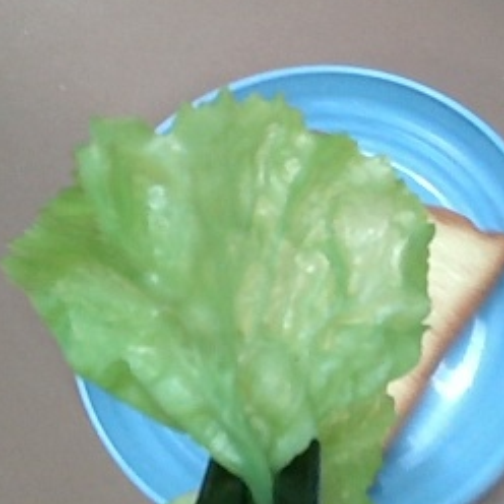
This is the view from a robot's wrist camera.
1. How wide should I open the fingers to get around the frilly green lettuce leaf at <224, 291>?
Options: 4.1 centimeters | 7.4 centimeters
7.4 centimeters
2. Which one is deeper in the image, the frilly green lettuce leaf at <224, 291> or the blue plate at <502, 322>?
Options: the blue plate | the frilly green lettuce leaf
the blue plate
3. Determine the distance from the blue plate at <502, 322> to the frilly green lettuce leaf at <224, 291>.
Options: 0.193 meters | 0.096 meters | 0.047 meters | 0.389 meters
0.193 meters
